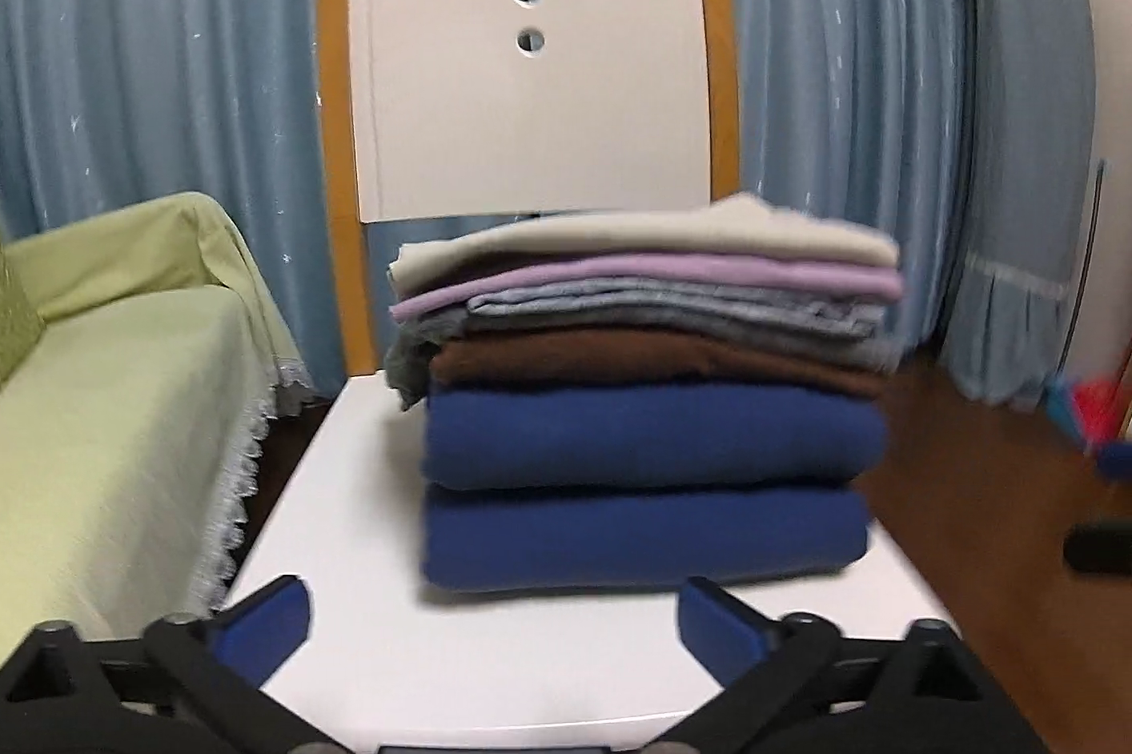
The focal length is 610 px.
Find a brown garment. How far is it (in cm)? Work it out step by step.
Location: (591, 353)
Edges: (657, 381), (658, 329)
Apparent size = √((658 - 657)² + (381 - 329)²) = 52 px
Physical size ≈ 2.1 cm
Depth = focal length · physical size / apparent size = 610 · 2.1 / 52 = 24.6 cm
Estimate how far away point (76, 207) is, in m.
0.962
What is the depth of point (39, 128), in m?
0.835
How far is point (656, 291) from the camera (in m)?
0.229
